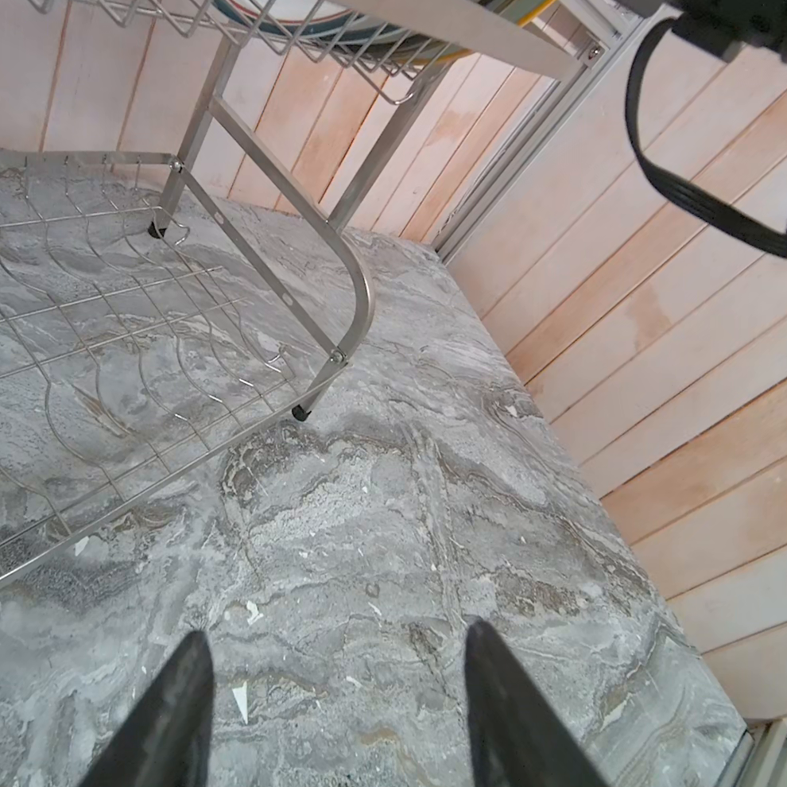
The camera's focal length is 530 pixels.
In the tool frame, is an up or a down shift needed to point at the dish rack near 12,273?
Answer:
Move the gripper down.
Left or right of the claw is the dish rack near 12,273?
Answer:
The answer is left.
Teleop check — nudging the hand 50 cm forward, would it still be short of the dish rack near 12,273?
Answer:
No.
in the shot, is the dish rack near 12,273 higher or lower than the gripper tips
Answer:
The dish rack near 12,273 is higher in the shot.
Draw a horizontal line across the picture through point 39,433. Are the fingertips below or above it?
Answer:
The fingertips appear below point 39,433 in the picture.
